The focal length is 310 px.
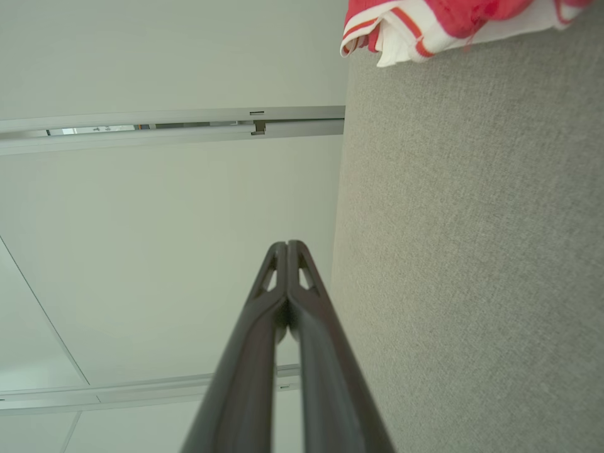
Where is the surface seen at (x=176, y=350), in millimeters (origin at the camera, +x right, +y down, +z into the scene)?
(-465, 462, 1110)

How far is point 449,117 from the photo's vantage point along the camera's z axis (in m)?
0.205

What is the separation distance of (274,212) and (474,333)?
73.1cm

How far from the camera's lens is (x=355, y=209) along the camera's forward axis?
0.393m

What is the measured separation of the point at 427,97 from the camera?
22.5cm

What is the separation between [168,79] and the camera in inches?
26.99

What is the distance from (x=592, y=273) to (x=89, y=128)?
0.881 m

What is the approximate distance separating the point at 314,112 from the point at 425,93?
1.935ft

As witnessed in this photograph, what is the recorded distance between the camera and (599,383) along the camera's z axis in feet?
0.448

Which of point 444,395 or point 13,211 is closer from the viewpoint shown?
point 444,395

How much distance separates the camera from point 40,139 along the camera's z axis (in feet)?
2.231

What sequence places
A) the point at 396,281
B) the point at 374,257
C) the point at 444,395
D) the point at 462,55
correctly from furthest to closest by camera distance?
the point at 374,257
the point at 396,281
the point at 444,395
the point at 462,55

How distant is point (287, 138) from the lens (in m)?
0.798

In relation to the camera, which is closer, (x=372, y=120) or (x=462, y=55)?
(x=462, y=55)

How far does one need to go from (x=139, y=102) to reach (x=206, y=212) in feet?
1.063

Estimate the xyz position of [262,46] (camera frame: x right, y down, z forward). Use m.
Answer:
(-0.089, -0.402, 0.683)

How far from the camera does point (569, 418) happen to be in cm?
15.1

